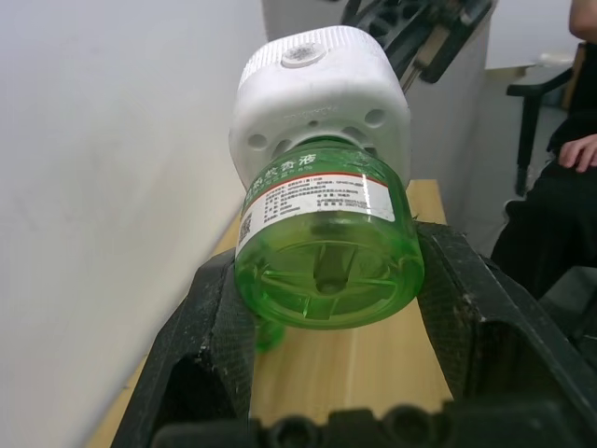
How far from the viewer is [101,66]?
1.084 feet

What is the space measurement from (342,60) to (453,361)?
0.08 meters

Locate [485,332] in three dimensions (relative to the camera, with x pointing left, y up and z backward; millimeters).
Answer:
(-30, -18, -60)

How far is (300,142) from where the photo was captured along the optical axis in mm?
100

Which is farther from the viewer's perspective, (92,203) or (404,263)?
(92,203)

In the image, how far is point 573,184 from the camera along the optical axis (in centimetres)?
85.6

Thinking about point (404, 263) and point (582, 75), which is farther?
point (582, 75)

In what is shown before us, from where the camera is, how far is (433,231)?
0.273 ft

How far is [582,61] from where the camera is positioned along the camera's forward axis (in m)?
0.89

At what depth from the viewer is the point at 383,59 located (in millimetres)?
108

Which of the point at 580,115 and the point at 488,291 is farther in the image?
the point at 580,115

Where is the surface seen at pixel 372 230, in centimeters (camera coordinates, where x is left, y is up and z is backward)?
(-1.4, -0.1, -7.2)

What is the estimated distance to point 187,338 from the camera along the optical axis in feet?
0.21

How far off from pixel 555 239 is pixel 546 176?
161 millimetres

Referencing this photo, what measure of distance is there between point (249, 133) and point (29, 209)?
27.1 centimetres

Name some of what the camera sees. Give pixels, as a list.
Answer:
- seated person (571,159)
- bottle (327,247)

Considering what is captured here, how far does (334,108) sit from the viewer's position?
96 mm

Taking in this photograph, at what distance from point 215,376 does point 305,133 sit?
65 mm
